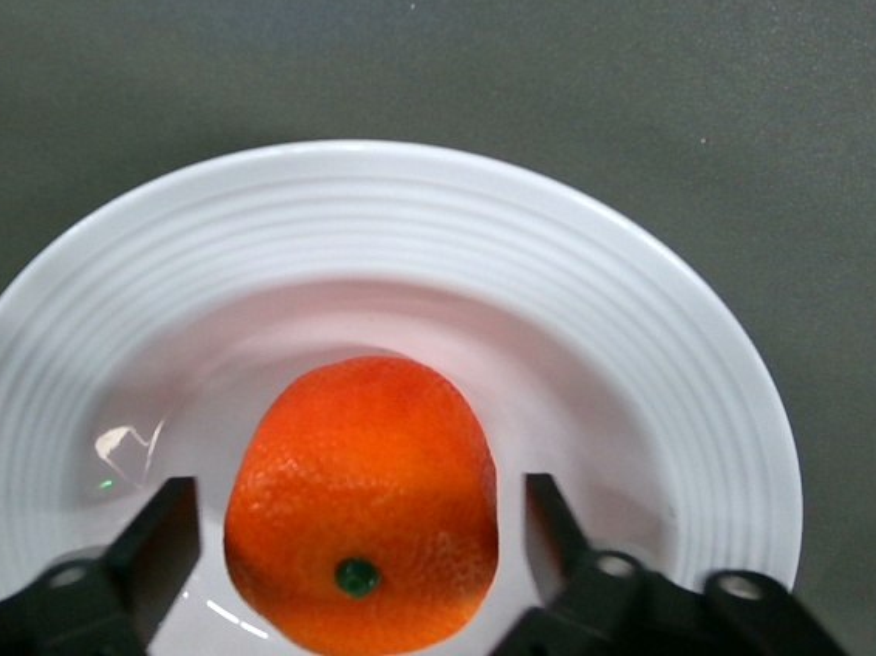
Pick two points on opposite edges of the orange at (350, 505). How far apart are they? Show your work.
Actual size ≈ 5.9 cm
Edge pixels: (229, 505), (494, 505)
Size in the image = 494 − 229 = 265 px
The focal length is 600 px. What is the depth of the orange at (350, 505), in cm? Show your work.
Depth = focal length × actual size / size in the image = 600 × 5.9 / 265 = 13.4 cm
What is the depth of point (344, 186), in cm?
12.7
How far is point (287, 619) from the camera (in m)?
0.130
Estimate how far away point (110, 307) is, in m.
0.139
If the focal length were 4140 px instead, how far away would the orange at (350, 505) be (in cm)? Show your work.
Depth = focal length × actual size / size in the image = 4140 × 5.9 / 265 = 92.2 cm
